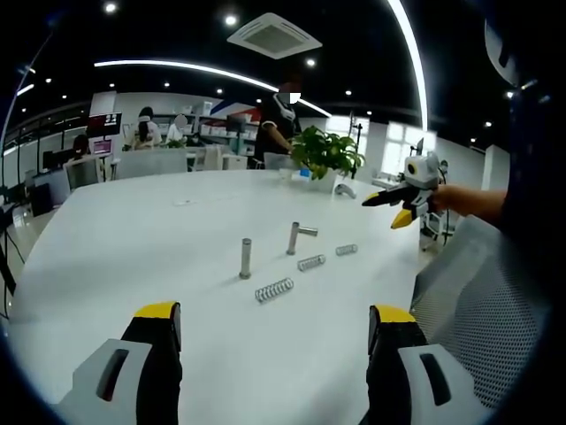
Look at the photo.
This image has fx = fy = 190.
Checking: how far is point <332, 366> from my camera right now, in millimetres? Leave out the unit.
132

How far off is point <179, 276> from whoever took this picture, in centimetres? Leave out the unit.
22.2

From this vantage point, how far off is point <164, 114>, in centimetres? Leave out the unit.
351.4

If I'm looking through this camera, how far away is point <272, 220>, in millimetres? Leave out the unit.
463

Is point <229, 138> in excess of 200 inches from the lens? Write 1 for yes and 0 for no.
0

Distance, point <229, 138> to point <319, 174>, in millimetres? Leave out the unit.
4111

